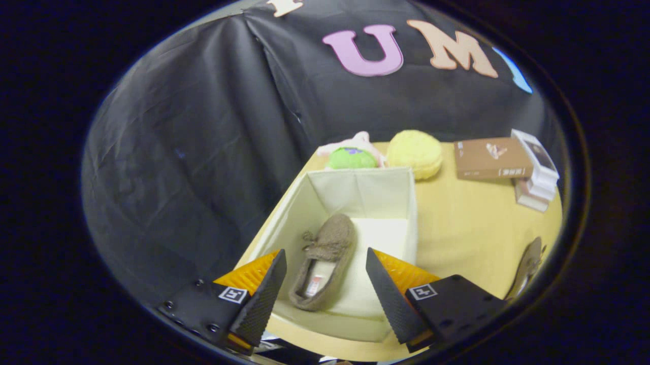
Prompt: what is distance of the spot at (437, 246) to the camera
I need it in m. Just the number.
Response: 0.276

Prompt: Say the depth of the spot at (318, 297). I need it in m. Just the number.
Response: 0.204

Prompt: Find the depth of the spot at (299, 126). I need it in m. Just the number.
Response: 0.759

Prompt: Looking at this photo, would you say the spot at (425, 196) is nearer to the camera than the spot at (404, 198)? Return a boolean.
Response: False

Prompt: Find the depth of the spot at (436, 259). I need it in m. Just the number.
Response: 0.257

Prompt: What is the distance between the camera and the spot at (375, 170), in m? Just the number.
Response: 0.255

